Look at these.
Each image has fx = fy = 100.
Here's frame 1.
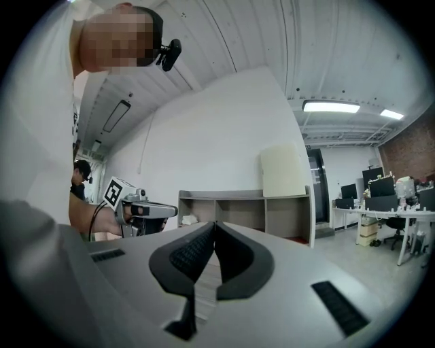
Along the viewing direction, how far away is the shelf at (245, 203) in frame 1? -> 70 cm, roughly.
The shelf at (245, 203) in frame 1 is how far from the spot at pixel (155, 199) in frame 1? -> My estimate is 99 cm.
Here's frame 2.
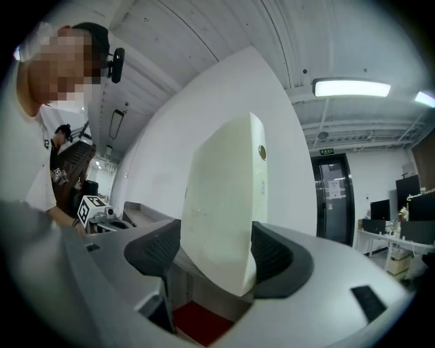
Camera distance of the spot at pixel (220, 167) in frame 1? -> It's roughly 84 cm from the lens.
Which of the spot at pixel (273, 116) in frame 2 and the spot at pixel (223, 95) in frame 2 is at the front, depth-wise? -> The spot at pixel (273, 116) in frame 2 is closer.
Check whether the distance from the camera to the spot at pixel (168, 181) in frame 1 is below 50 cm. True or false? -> False.
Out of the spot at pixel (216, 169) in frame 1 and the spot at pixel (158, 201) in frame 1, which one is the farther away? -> It would be the spot at pixel (158, 201) in frame 1.
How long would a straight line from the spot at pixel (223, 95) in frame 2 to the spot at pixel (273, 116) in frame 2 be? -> roughly 36 cm
